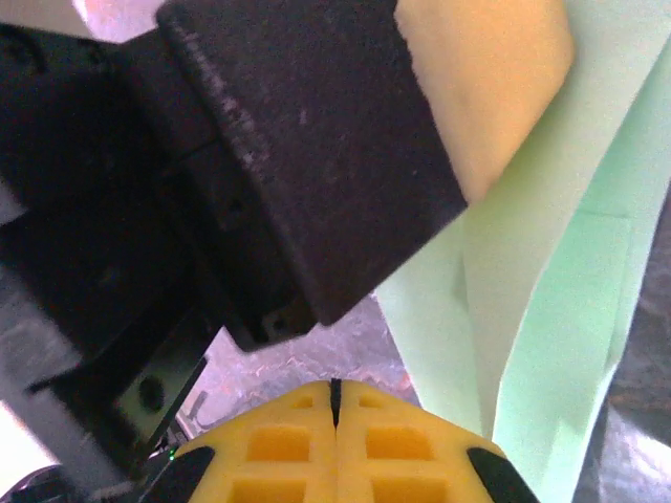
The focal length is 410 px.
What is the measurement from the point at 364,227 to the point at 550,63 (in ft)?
0.14

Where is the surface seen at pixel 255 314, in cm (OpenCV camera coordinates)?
(-1.8, 1.4, 8.5)

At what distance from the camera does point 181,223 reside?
0.250 ft

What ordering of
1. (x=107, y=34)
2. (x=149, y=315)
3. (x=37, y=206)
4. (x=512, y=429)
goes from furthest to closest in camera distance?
(x=107, y=34)
(x=512, y=429)
(x=149, y=315)
(x=37, y=206)

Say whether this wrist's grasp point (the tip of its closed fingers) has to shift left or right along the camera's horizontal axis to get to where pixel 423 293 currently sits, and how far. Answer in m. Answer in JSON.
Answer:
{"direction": "right", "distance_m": 0.025}

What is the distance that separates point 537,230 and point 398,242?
0.04m

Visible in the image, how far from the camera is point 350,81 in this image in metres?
0.06

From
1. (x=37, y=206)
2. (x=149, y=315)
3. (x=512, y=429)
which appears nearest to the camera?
(x=37, y=206)

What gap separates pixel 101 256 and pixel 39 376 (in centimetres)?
1.8

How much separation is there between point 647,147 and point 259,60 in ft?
0.23

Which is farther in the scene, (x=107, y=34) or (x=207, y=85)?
(x=107, y=34)

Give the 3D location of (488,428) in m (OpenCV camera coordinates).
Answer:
(0.041, 0.050, 0.112)

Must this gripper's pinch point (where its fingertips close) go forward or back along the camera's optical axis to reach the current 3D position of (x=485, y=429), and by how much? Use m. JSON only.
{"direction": "forward", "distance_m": 0.019}

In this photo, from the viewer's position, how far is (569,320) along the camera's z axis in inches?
3.53

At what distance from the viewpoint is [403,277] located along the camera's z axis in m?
0.13

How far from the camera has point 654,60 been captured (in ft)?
0.23

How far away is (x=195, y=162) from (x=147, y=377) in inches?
1.49

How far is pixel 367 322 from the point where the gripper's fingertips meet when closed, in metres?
0.06

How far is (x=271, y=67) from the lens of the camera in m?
0.06

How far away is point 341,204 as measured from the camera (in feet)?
0.22

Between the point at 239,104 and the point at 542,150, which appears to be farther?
the point at 542,150

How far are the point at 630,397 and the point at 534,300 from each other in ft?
0.09

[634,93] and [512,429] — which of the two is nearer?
[634,93]

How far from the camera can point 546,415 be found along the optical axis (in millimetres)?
98

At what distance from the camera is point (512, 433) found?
0.348 ft

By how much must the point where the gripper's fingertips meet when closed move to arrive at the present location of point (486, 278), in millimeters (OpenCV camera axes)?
(37, -28, 10)

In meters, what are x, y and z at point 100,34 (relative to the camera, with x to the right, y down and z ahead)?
(-0.263, -0.235, 0.445)
